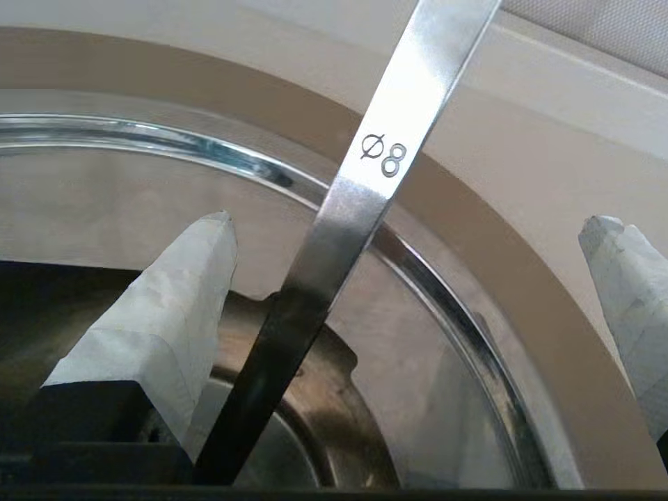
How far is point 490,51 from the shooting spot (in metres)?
0.223

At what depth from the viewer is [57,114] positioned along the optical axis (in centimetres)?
15.5

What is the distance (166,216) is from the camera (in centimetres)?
15.2

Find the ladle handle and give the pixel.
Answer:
(377, 153)

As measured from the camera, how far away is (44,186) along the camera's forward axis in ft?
0.478

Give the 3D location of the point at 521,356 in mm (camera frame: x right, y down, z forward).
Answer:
(62, 35, 145)

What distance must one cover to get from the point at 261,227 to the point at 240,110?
4.9cm

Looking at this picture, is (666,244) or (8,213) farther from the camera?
(666,244)

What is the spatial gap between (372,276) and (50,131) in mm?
115

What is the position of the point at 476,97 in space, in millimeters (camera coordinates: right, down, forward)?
(74, -79, 229)

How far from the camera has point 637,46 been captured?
0.226 m

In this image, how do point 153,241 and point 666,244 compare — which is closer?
point 153,241

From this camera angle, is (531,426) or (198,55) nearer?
(531,426)

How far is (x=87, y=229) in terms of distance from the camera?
0.144m

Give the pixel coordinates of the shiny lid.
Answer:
(412, 362)

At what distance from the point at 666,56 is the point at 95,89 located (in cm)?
27.2

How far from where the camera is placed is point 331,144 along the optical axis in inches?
6.95

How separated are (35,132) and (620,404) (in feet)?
0.703

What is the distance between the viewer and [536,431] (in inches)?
5.24
